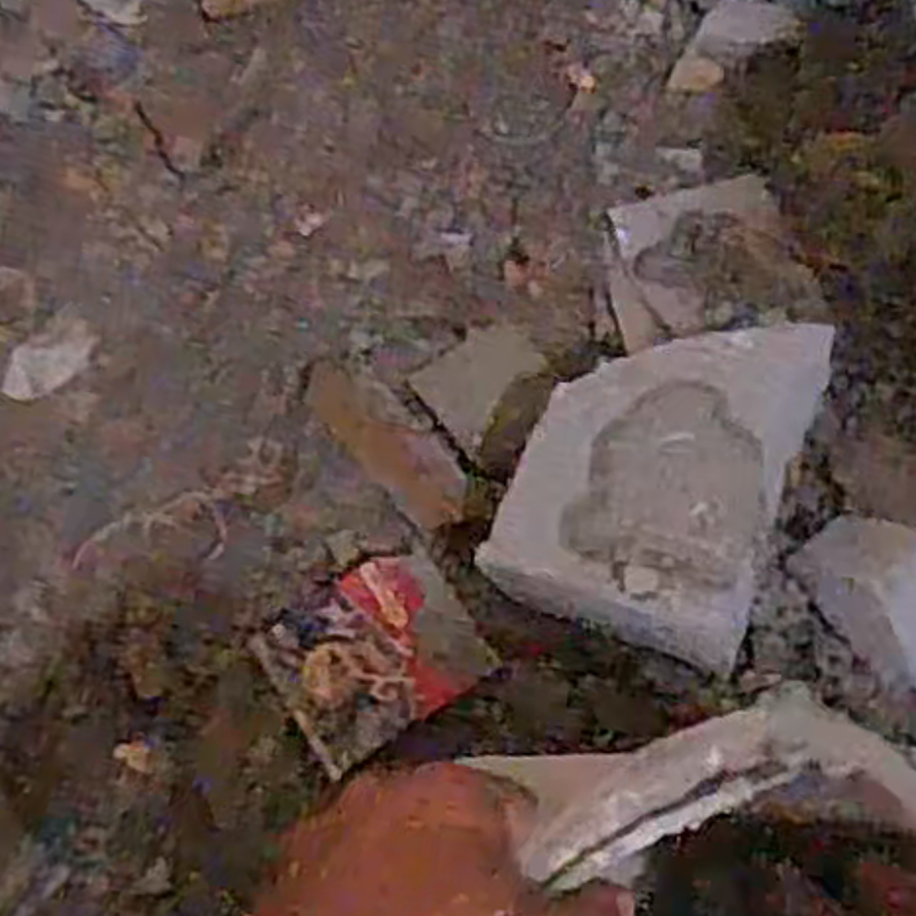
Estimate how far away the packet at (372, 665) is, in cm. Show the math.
Opposite edges: (285, 711), (458, 599)
Physical size ≈ 11.2 cm
Size in the image = √((458 − 285)² + (711 − 599)²) = 206 px
Focal length ≈ 1260 px
Depth = focal length × physical size / size in the image = 1260 × 11.2 / 206 = 68.5 cm
